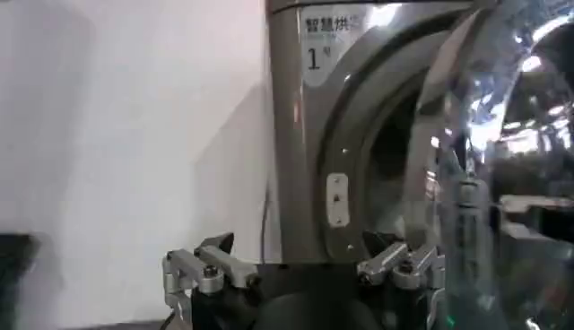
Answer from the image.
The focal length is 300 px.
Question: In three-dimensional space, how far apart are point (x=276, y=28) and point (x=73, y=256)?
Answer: About 119.2 cm

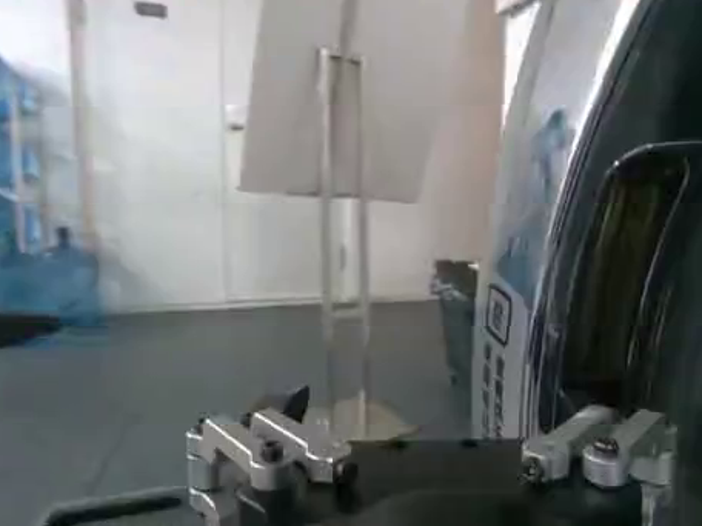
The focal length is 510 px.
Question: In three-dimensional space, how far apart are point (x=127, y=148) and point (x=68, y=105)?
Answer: About 38.8 cm

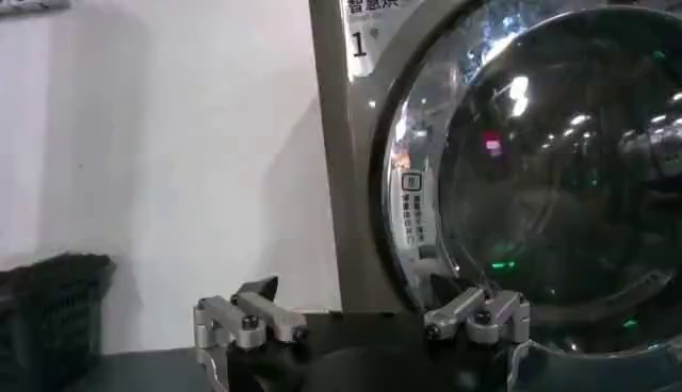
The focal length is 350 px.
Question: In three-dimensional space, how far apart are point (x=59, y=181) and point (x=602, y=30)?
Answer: About 162.7 cm

